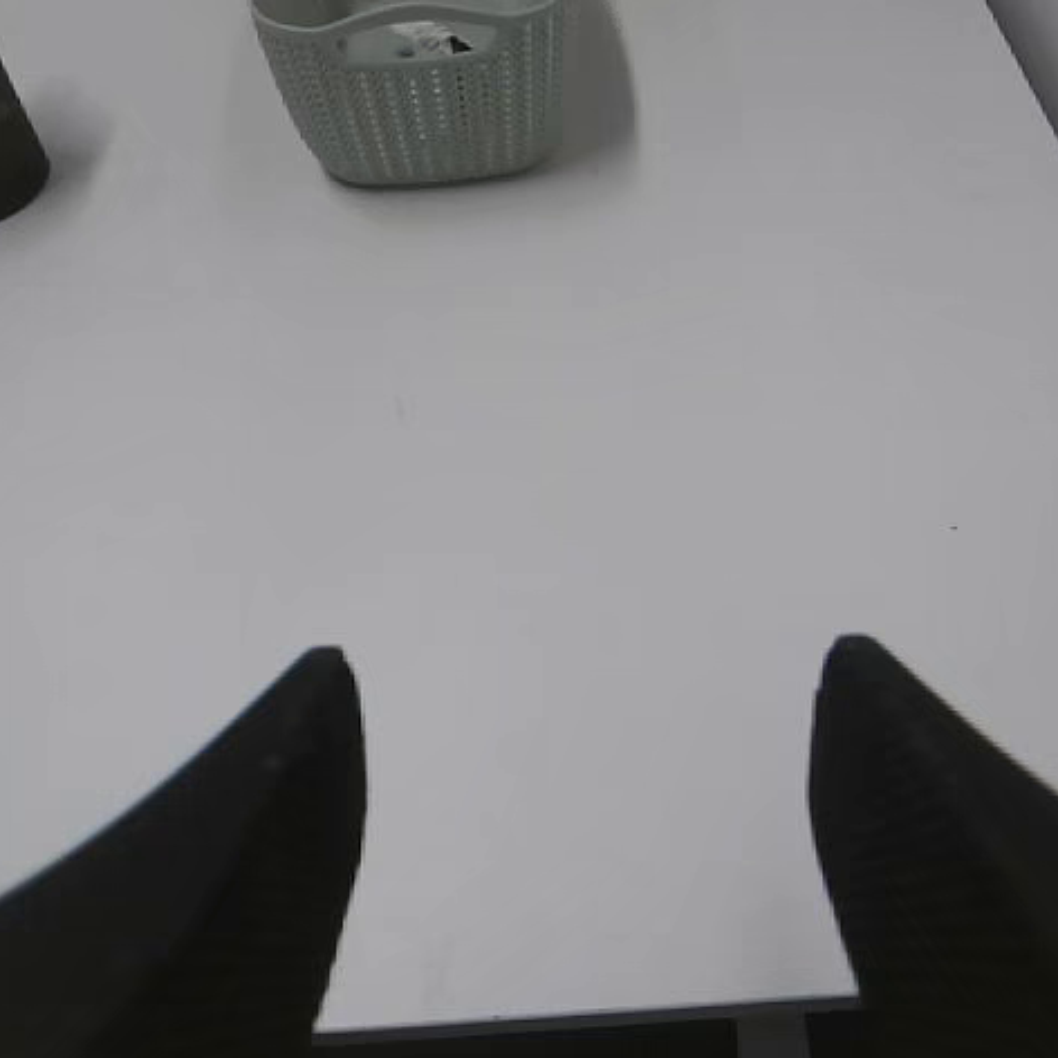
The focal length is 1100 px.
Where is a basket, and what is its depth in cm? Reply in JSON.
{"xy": [402, 90], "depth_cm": 48.8}
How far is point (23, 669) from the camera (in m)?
0.381
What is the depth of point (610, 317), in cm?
47.8
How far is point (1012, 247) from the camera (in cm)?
49.8
